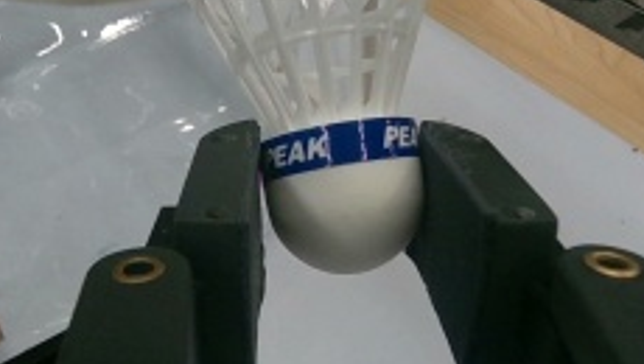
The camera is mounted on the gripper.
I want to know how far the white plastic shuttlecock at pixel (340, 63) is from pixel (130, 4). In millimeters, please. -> 397 mm.
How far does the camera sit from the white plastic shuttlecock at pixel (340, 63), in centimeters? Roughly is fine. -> 10 cm.
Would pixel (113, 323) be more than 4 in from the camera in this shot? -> No.
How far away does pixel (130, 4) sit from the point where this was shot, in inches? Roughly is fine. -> 18 in.
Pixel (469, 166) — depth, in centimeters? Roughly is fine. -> 9 cm.
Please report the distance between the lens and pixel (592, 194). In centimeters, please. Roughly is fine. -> 34 cm.
